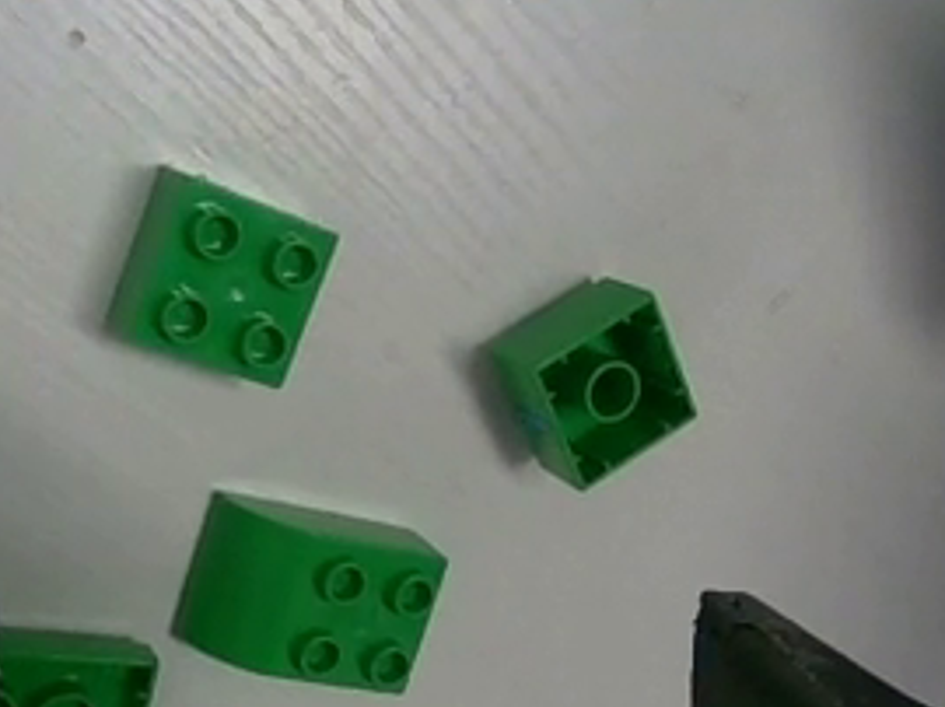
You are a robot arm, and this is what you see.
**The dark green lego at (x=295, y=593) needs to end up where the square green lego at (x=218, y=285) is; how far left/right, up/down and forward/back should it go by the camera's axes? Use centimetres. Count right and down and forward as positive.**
(-1.2, -5.8, -2.5)

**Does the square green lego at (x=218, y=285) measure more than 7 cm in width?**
no

